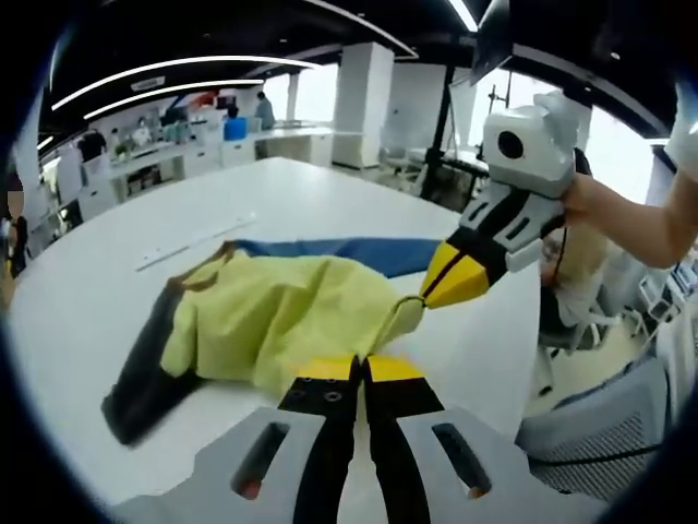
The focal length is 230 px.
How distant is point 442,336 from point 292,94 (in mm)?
6110

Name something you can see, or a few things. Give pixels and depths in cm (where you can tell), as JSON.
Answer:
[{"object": "garment", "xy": [273, 321]}, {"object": "white table", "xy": [327, 209], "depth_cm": 54.8}]

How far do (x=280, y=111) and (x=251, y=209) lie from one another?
5.643m

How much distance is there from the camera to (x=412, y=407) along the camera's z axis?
2.49 inches

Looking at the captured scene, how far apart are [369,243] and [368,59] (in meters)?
4.102

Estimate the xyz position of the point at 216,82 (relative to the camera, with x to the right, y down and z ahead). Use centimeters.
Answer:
(-347.7, -429.9, 362.1)

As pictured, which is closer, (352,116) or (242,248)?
(242,248)

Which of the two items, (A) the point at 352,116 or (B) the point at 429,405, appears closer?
(B) the point at 429,405

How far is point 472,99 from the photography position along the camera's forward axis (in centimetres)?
296.4

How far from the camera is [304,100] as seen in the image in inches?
174.84

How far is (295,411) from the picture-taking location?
62mm

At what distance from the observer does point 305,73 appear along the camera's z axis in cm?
410.9

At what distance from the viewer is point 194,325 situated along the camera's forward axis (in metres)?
0.176

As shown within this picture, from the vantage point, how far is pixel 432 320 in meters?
0.284

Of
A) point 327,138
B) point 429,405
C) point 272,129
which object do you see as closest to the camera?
point 429,405

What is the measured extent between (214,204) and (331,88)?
4855 mm

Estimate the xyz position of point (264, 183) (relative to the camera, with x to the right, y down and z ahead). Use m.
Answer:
(-0.304, -0.240, 0.682)

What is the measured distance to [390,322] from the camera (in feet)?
0.432
